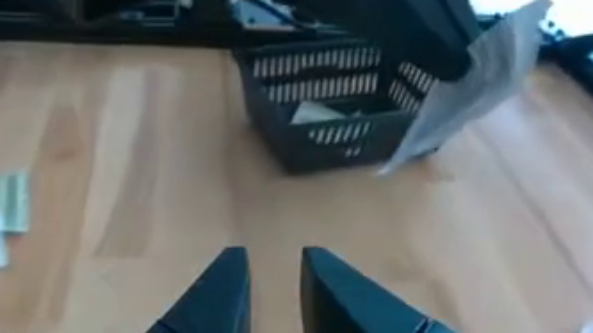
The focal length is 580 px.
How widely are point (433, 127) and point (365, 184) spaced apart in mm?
237

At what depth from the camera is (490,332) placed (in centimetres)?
33.2

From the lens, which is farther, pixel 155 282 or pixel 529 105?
pixel 529 105

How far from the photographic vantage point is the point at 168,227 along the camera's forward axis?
36.0cm

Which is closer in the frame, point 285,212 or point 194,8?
point 285,212

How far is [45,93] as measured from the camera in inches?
18.34

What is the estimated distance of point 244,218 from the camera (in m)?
0.378

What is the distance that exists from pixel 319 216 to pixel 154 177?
4.63 inches

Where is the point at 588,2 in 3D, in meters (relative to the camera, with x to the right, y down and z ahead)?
(1.642, -0.927, 3.489)

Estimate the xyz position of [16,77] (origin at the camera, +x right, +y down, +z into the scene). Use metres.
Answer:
(-0.242, -0.077, 0.481)

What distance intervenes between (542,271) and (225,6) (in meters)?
0.359

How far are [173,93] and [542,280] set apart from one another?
0.312 metres

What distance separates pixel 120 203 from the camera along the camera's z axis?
0.371 m

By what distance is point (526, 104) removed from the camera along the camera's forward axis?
0.555 meters

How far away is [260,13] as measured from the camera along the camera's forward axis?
56.5cm

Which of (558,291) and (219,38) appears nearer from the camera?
(558,291)

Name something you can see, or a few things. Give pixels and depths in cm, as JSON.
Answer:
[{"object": "black basket", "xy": [333, 104], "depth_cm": 50.2}]

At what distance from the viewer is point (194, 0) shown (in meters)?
0.548
